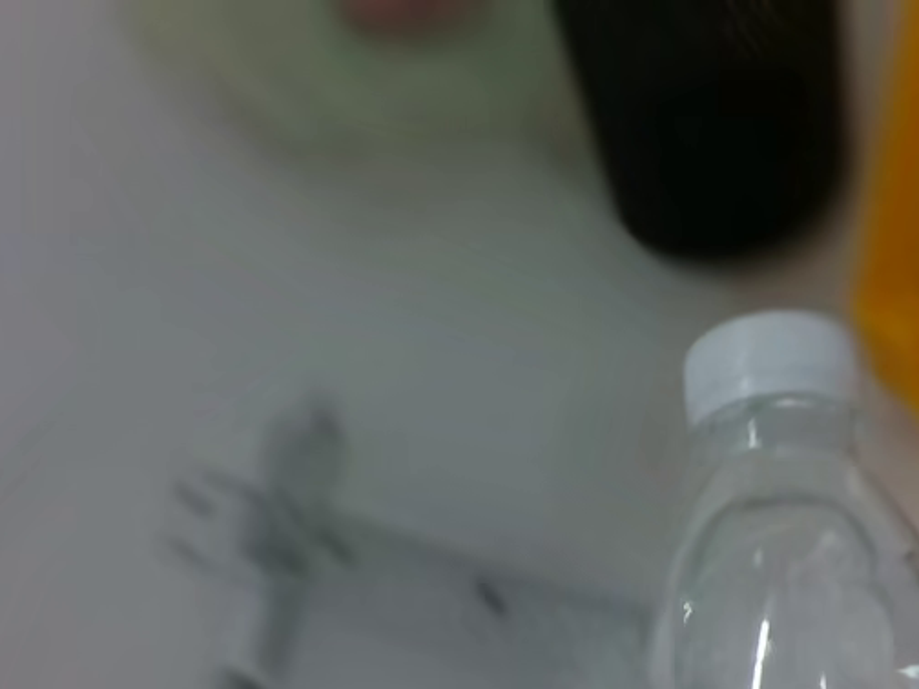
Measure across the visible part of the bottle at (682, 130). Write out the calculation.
True span ≈ 7.5 cm
Edge pixels: (593, 130), (843, 130)
Span in the image = 843 - 593 = 250 px
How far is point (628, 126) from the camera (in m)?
0.30
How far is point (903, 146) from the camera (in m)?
0.24
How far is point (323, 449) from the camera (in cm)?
35.9
